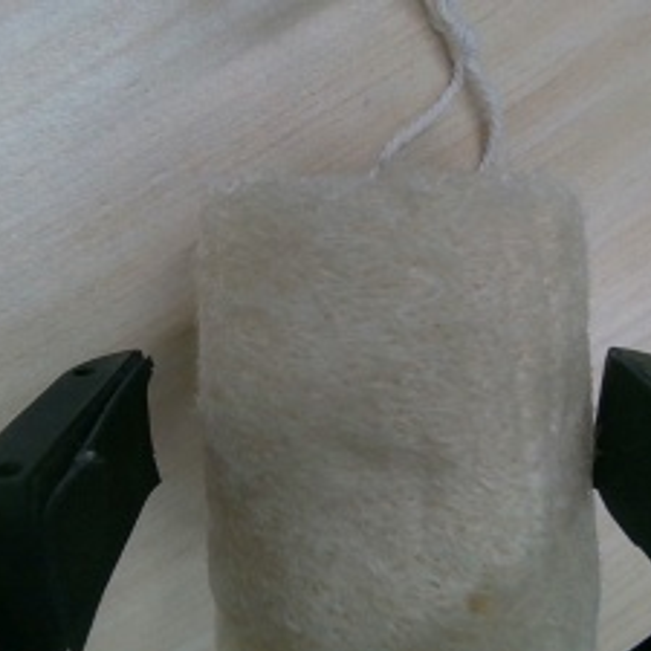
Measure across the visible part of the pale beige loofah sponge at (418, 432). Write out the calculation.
True size ≈ 5.1 cm
Edges: (205, 440), (592, 427)
Size in the image = sqrt((592 - 205)^2 + (440 - 427)^2) = 387 px
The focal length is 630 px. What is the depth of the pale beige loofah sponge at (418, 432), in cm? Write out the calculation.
Distance = focal length * true size / size in the image = 630 * 5.1 / 387 = 8.3 cm
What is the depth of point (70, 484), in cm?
7.0
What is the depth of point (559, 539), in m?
0.075
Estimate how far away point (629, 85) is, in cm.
13.7
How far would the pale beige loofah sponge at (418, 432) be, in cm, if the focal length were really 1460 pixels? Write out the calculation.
Distance = focal length * true size / size in the image = 1460 * 5.1 / 387 = 19.2 cm
